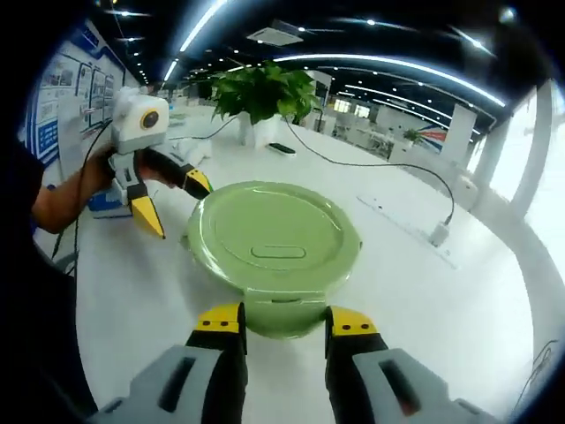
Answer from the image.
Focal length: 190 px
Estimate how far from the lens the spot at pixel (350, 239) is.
approx. 15.5 centimeters
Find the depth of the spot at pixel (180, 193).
approx. 31.3 centimeters
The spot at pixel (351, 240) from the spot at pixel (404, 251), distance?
approx. 20.7 centimeters
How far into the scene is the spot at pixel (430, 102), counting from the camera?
approx. 320.6 centimeters
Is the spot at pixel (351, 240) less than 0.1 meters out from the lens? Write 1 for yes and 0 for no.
0
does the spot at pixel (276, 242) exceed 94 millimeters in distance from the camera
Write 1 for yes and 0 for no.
1
